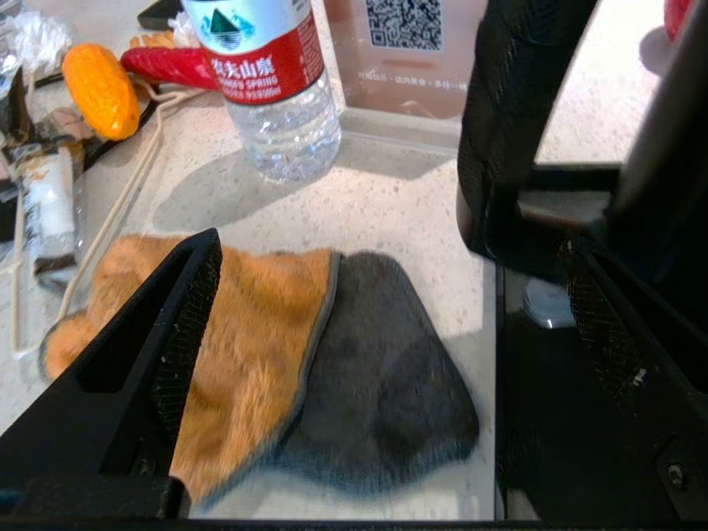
depth check: the spot at <258, 83> beyond the spot at <574, 412>? Answer yes or no. Yes
Please determine whether the spot at <99, 81> is closer to the camera than the spot at <264, 269>. Answer yes or no. No
Estimate how far from the lens the spot at <156, 312> is. [inches] 4.0 inches
Which one is more distant from the lens: the spot at <701, 487> or the spot at <366, 360>? The spot at <366, 360>
Tell me how far it is between the spot at <258, 83> and the spot at <366, 360>. [inches] 6.0 inches
